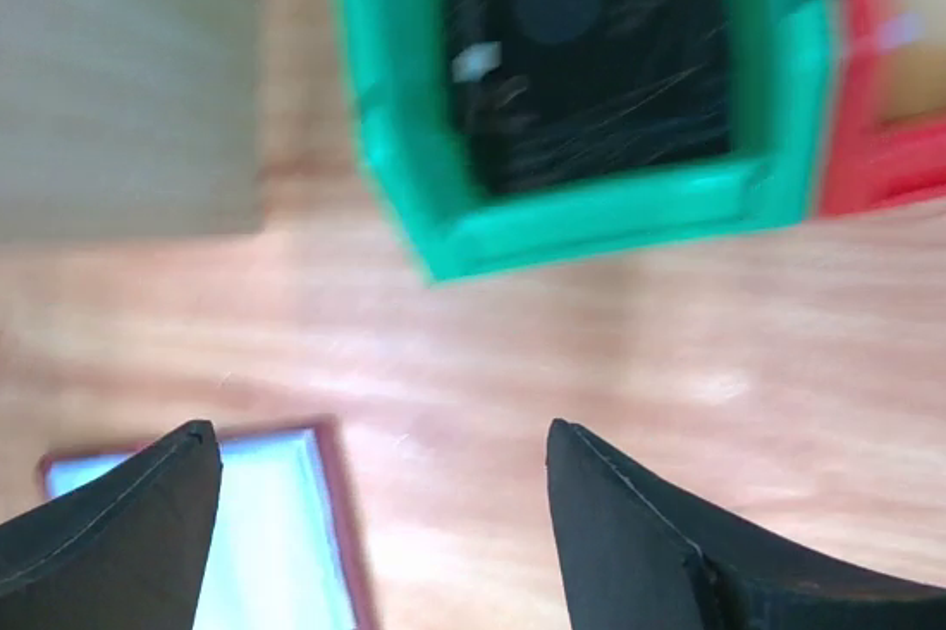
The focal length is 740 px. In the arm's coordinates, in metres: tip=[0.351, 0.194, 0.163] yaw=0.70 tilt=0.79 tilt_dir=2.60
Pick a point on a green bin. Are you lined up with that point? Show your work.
Green bin: at (735, 193)
Spot straight below the gripper: (489, 350)
Gap right in the image: about 0.081 m
Gap up in the image: about 0.054 m
Image right, in the arm's axes = (cos(yaw), sin(yaw)) = (cos(0.70), sin(0.70)) = (0.765, 0.644)
Image up, in the arm's axes = (-sin(yaw), cos(yaw)) = (-0.644, 0.765)
Move = gap right * image right + gap up * image up = 0.081 * (0.765, 0.644) + 0.054 * (-0.644, 0.765) = (0.027, 0.093) m
New position = tip + move = (0.351, 0.194) + (0.027, 0.093) = (0.378, 0.287) m
Distance to move = sqrt(0.027^2 + 0.093^2) = 0.097 m
Lined up (within 0.02 m)? 0.097 >= 0.02, so no
